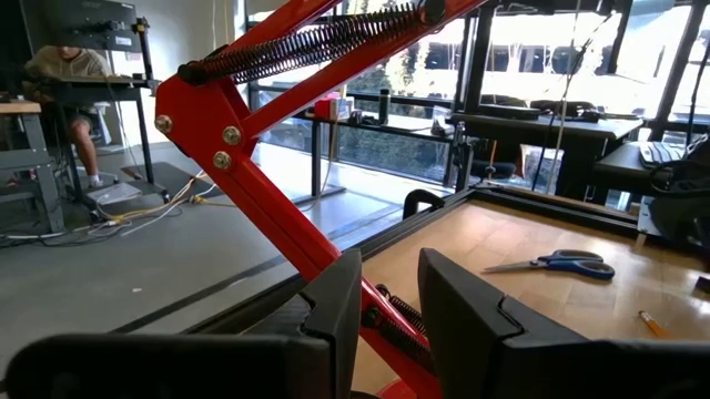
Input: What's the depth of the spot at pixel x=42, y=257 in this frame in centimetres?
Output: 204
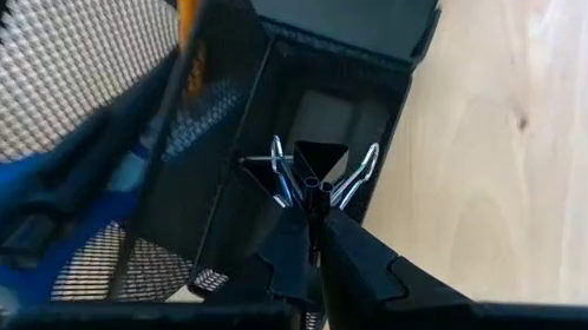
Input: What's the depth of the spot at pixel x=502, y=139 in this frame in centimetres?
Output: 17
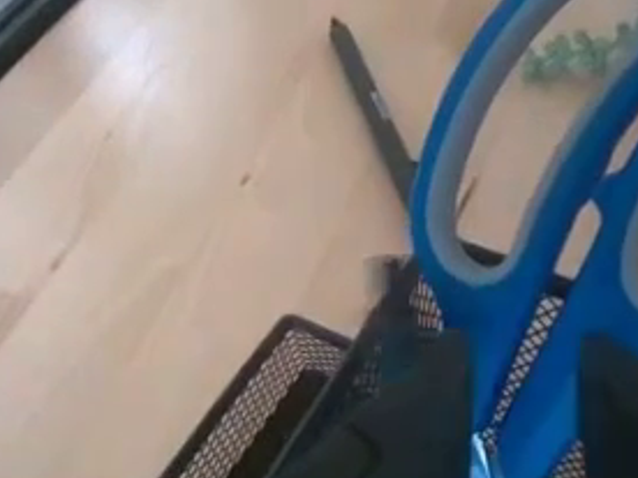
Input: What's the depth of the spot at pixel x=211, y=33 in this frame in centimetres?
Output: 39
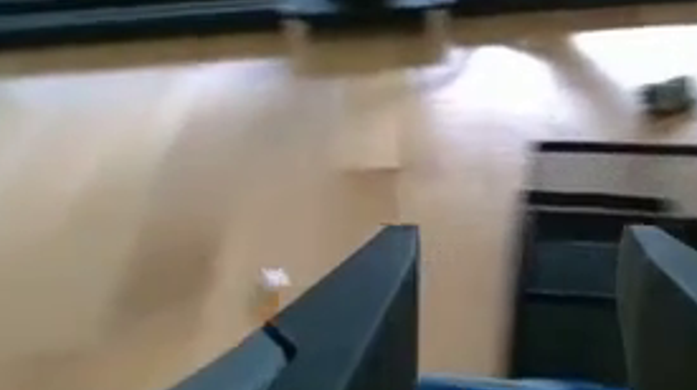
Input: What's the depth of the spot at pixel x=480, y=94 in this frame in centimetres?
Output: 54
